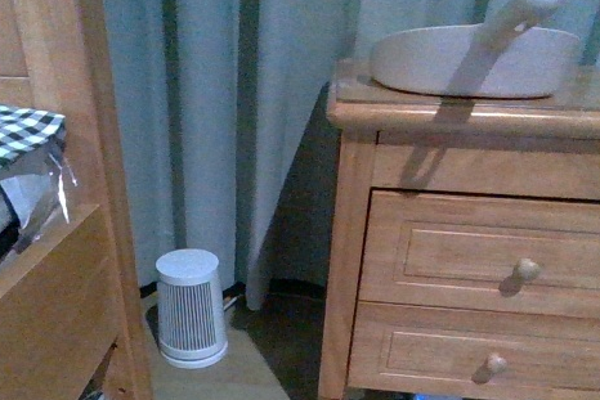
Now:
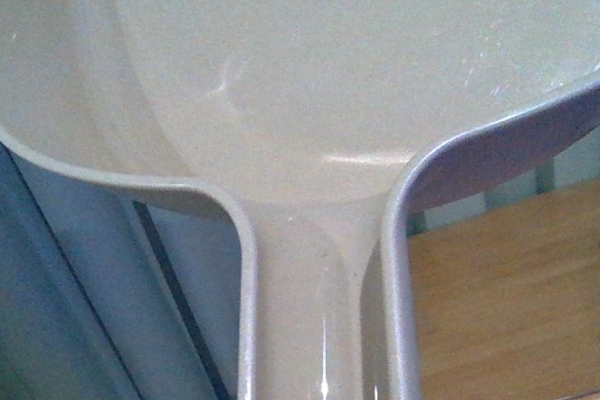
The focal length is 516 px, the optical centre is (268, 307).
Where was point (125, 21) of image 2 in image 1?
out of view
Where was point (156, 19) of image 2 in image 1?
out of view
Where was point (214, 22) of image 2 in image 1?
out of view
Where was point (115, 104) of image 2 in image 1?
out of view
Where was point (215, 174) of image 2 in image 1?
out of view
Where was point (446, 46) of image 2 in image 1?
out of view
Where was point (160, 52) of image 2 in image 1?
out of view
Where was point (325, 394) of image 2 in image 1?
out of view
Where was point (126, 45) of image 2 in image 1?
out of view
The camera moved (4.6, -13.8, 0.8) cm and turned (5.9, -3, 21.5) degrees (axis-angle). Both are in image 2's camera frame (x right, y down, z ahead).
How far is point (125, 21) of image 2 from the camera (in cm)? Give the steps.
Match in image 1: out of view, so can't triangulate
Depth by eye ≈ 20.5 cm
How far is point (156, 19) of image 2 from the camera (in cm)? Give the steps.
Match in image 1: out of view, so can't triangulate
Depth by eye ≈ 20.2 cm
